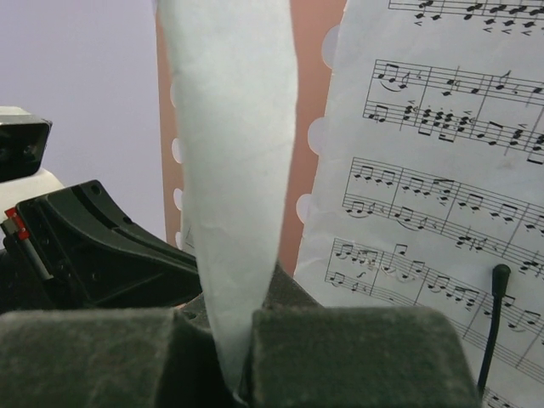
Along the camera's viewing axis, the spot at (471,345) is 0.144 m out.
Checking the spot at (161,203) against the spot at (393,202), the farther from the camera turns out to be the spot at (161,203).
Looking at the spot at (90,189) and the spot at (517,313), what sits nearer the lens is the spot at (517,313).
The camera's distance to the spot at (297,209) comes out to 0.204 m.
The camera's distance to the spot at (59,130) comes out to 0.695 m.
